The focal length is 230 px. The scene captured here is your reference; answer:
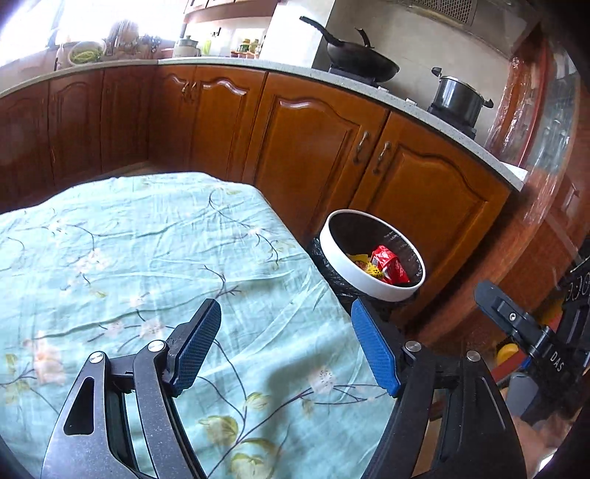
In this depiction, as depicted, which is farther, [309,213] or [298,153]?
[309,213]

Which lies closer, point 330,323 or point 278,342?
point 278,342

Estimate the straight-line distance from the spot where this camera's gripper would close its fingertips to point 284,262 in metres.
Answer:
0.179

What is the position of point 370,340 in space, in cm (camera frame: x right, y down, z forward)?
(3.8, 4.3, 8.8)

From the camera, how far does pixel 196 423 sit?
13.0 cm

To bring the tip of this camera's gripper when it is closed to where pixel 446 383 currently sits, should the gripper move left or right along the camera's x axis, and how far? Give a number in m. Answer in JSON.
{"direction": "right", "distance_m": 0.061}

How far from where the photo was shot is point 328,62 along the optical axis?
84.8cm

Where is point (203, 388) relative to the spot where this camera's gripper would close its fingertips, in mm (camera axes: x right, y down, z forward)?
(-68, 90, 27)

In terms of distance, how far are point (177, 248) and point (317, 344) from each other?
8.23 inches

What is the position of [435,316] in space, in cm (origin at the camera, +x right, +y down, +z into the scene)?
(60.1, 29.5, 71.9)

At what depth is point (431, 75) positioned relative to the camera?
2.354ft

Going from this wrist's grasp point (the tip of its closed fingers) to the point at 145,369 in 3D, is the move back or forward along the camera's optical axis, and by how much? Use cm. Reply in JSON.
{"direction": "back", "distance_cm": 7.3}

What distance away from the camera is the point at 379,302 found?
0.302m

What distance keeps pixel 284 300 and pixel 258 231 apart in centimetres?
12.5

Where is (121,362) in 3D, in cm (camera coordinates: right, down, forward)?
(-6.2, 4.6, 6.2)

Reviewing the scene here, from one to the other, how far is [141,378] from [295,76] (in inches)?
32.93

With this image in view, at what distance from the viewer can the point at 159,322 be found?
0.194m

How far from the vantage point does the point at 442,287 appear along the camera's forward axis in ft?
2.136

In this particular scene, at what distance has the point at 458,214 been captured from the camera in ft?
1.770

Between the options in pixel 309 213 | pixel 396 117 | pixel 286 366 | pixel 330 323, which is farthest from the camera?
pixel 309 213

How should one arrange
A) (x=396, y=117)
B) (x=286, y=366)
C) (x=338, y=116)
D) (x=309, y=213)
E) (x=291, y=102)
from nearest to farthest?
(x=286, y=366) < (x=396, y=117) < (x=338, y=116) < (x=291, y=102) < (x=309, y=213)

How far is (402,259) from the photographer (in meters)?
0.418

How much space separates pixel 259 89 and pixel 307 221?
1.806 feet

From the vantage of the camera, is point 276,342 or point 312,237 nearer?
point 276,342

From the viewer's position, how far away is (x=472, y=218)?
51.4 cm

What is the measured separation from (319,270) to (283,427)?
0.231m

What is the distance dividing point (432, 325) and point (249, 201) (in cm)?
81.4
